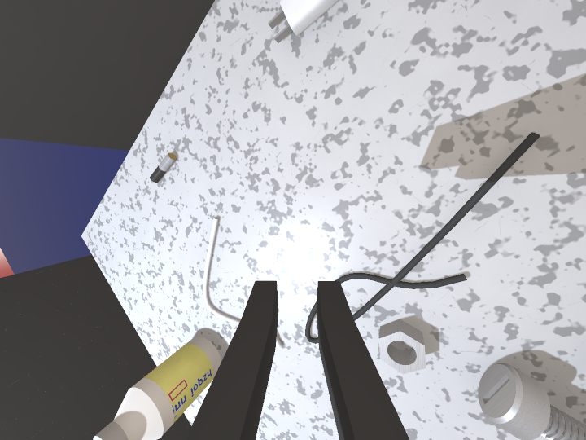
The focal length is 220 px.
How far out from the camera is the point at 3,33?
11.63 inches

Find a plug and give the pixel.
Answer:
(299, 15)

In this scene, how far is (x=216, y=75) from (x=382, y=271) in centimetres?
23.9

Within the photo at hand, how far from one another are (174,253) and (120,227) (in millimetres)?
112

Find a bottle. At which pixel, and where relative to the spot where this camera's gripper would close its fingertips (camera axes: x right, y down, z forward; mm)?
(164, 393), offset (-131, 143, 131)

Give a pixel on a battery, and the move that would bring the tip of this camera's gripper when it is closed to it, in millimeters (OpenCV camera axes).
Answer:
(163, 167), offset (-151, -93, 164)

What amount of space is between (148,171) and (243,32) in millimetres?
194

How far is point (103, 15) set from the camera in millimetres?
339

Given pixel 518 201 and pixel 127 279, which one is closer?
pixel 518 201

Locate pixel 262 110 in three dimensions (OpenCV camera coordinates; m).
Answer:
(-0.028, -0.101, 0.206)

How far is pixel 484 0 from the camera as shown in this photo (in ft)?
0.444

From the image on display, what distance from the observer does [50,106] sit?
39.4 cm

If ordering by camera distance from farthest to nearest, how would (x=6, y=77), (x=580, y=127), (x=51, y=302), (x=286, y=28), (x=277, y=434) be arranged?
(x=51, y=302)
(x=6, y=77)
(x=277, y=434)
(x=286, y=28)
(x=580, y=127)

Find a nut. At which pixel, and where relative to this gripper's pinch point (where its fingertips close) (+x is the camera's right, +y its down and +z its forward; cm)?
[401,356], offset (8.7, 8.0, 8.9)

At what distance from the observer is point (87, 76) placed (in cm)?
39.0

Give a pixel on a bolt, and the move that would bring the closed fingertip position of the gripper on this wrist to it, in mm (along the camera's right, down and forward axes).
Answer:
(524,407), offset (134, 77, 37)

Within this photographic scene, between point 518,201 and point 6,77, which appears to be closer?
point 518,201

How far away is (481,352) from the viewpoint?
0.550ft

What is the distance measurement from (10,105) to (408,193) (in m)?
0.597

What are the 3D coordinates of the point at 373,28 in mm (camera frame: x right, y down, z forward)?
(57, -137, 161)

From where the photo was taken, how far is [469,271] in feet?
0.532

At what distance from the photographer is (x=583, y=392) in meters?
0.147
